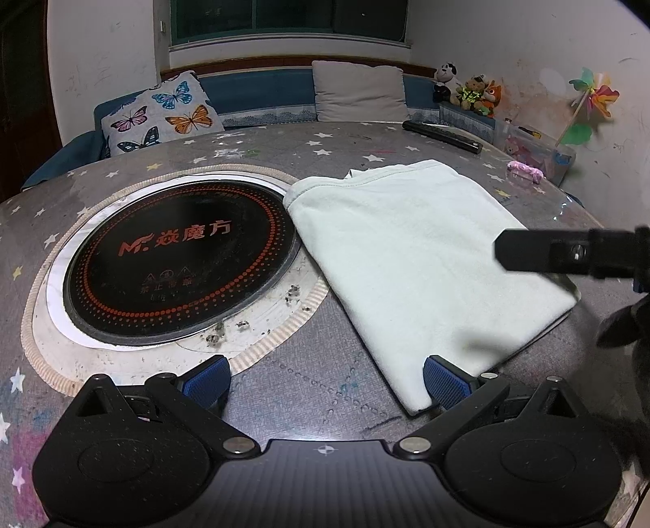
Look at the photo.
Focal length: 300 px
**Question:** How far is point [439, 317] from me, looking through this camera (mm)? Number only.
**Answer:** 172

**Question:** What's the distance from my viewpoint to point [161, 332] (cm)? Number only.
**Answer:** 17.2

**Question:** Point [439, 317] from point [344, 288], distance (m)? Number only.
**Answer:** 0.061

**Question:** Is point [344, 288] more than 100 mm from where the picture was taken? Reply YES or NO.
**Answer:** YES

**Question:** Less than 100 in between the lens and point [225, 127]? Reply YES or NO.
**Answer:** YES

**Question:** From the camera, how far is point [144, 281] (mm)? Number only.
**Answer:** 206

